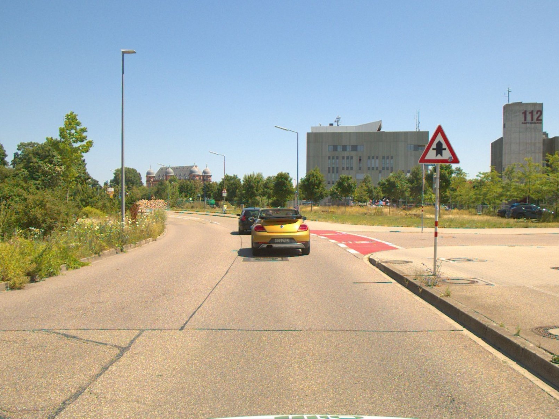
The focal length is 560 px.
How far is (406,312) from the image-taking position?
315 inches

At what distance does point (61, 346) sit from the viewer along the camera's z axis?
6.12 m

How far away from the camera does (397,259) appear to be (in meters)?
14.1

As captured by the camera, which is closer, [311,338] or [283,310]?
[311,338]

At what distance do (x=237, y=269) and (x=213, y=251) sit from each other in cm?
515

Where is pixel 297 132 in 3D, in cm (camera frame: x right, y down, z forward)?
(178, -737, 5671)

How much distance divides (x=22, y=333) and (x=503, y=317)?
5749 millimetres

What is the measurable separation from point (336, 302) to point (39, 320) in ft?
13.8

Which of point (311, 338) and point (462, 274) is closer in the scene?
point (311, 338)

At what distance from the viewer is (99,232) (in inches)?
717

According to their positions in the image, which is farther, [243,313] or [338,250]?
[338,250]

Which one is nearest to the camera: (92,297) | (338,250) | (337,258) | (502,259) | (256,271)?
(92,297)

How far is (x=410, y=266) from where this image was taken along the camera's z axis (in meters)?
12.3

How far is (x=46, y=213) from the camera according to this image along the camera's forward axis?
68.0 ft

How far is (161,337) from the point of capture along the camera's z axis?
651 cm

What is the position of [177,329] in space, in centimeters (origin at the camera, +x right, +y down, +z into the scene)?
(-122, 137, 680)

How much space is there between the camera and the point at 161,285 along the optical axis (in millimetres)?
10815

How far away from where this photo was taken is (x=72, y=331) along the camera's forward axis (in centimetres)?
682

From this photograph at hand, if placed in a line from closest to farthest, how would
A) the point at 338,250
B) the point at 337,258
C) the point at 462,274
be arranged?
the point at 462,274 < the point at 337,258 < the point at 338,250

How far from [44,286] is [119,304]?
333 cm

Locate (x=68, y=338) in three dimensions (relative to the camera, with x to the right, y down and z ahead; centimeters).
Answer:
(-238, 139, 641)

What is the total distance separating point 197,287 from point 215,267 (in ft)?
11.3

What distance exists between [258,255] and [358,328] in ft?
33.4
